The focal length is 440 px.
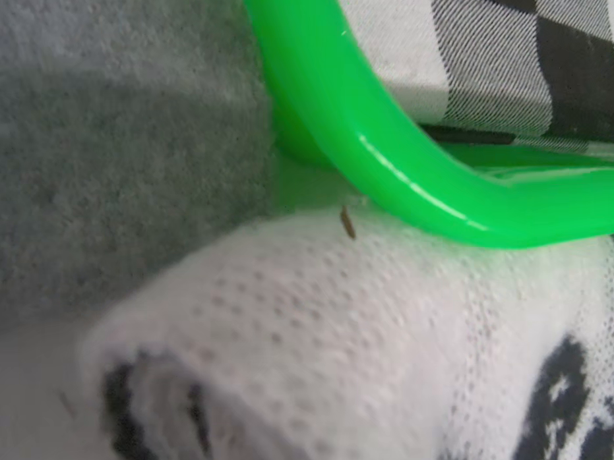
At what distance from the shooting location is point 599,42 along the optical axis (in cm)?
23.3

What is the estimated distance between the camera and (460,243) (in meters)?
0.099

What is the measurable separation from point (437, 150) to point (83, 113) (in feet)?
0.272

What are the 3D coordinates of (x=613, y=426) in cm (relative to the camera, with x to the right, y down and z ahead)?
(11.4, 6.7, 16.9)

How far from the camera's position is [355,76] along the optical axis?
0.260 ft

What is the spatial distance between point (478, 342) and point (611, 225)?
0.190ft

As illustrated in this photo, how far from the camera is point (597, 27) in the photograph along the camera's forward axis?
0.232 metres

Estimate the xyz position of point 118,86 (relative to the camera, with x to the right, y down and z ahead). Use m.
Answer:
(-0.046, -0.034, 0.107)

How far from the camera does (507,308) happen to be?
0.349ft

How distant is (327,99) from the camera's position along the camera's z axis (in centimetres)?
7.9

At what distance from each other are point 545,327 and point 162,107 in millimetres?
114

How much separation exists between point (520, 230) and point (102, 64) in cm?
10.5

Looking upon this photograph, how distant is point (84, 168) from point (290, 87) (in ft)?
0.191

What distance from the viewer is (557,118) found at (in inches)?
8.21

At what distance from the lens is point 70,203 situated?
107mm

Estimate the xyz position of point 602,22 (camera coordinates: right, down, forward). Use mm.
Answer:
(163, -108, 236)

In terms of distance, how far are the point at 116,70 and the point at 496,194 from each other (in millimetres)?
94

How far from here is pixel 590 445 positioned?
0.541 feet
